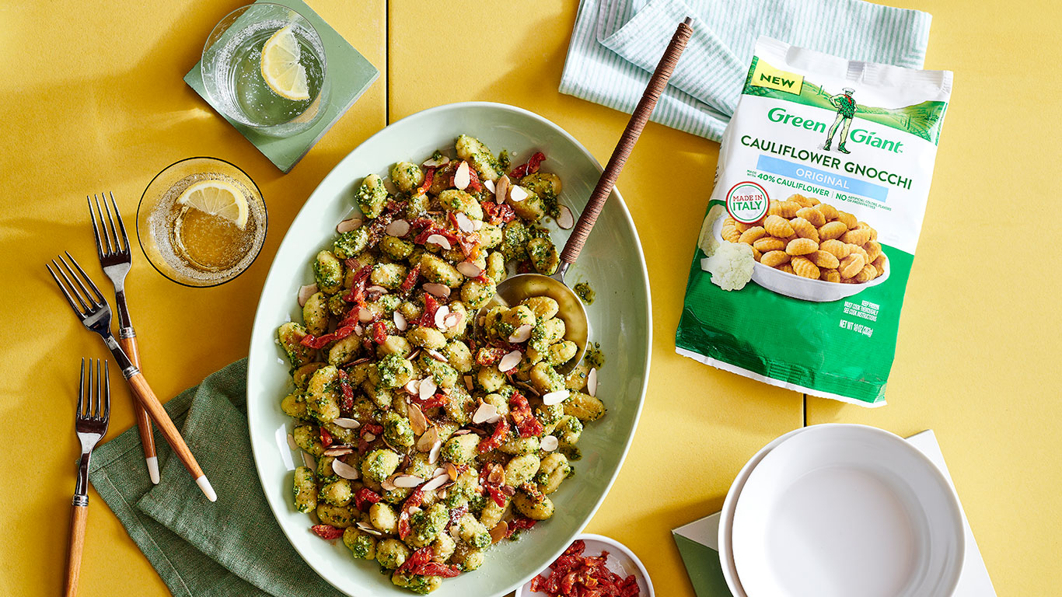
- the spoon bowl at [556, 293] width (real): 2.7 inches
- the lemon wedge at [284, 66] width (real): 1.1 inches
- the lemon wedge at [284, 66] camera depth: 21.4 inches
